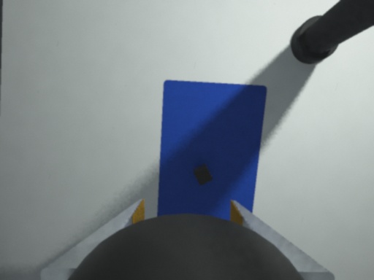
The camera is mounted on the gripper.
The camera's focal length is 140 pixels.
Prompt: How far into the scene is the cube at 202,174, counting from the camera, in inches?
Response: About 12.4 inches.

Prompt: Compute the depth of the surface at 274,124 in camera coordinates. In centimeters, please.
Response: About 33.2 centimeters.

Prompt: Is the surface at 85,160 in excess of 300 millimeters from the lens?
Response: Yes.

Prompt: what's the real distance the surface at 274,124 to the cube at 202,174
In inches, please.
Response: About 8.2 inches.

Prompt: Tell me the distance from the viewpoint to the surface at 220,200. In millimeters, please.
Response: About 354 millimeters.

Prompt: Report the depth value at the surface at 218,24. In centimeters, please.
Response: About 31.5 centimeters.

